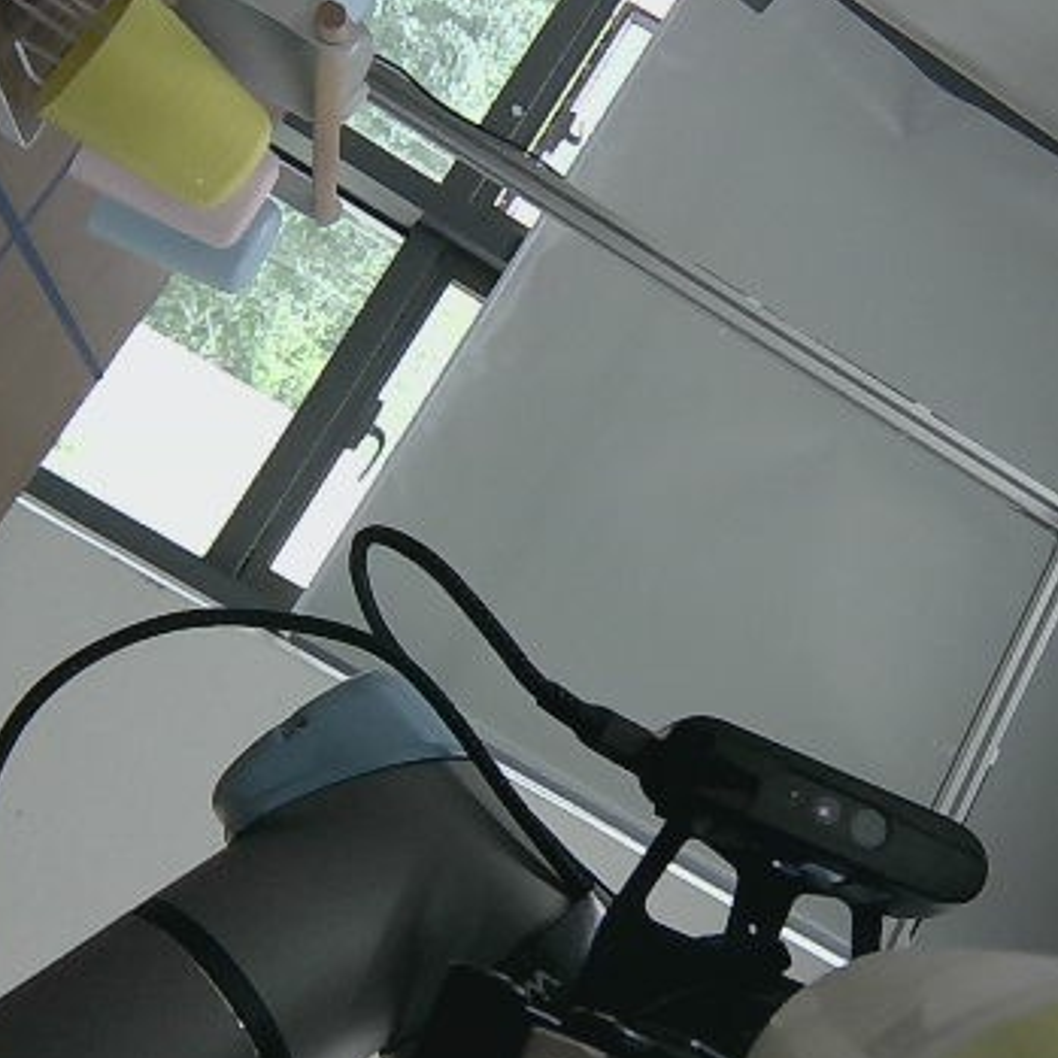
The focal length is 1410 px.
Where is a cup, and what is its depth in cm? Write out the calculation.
Pixel: (140, 92)
Opposite edges: (121, 165), (207, 51)
Span in pixels = sqrt((207 - 121)**2 + (165 - 51)**2) = 143 px
Real span ~ 6.3 cm
Distance = focal length * real span / span in pixels = 1410 * 6.3 / 143 = 62.1 cm
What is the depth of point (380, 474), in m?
2.607
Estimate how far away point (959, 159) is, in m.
2.920
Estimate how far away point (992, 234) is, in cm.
292.0
